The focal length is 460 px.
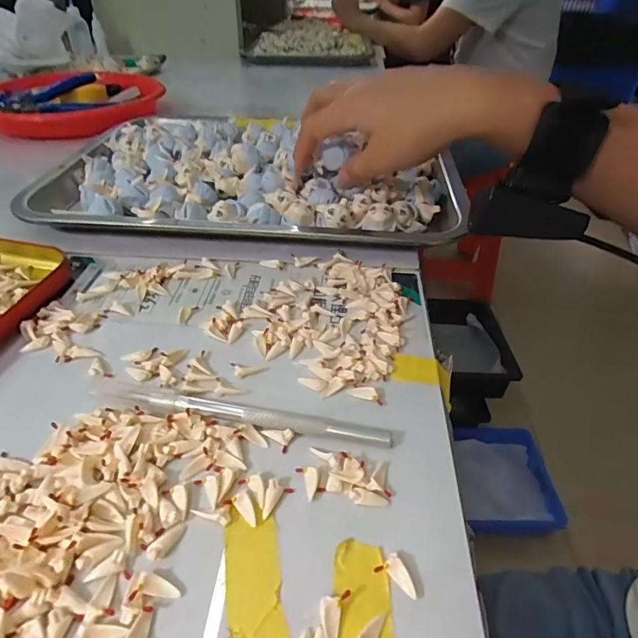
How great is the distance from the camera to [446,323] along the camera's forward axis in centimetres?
129.3

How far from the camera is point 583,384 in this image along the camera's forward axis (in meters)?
1.500

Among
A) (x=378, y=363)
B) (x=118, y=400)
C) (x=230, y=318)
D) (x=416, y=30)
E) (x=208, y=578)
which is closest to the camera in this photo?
(x=208, y=578)

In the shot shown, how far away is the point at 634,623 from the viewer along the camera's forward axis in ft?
0.925

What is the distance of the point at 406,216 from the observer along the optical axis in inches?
13.64

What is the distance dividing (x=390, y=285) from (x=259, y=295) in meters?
0.086

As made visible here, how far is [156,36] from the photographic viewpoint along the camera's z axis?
955 millimetres

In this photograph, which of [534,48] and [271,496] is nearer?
[271,496]

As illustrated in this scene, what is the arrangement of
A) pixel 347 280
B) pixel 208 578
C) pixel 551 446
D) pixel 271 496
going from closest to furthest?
pixel 208 578, pixel 271 496, pixel 347 280, pixel 551 446

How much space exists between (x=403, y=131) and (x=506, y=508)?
0.879 m

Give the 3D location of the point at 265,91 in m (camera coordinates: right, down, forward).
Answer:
(-0.099, -0.422, 0.865)

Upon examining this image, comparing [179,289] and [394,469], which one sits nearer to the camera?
[394,469]

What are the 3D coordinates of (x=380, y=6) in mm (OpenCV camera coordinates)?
(278, -1414, 2110)

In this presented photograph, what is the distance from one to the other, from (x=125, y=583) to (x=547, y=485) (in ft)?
3.370

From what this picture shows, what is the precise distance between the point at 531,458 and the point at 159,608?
3.399 feet

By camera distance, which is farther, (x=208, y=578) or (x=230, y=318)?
(x=230, y=318)

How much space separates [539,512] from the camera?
93.0cm

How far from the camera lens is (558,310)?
1.474m

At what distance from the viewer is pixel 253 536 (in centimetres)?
17.9

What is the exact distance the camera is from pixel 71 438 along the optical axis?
205 millimetres

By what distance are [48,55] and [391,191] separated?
0.589 metres

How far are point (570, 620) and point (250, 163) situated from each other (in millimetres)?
405

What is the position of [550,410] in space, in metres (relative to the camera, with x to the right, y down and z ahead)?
(0.773, 0.308, 1.529)
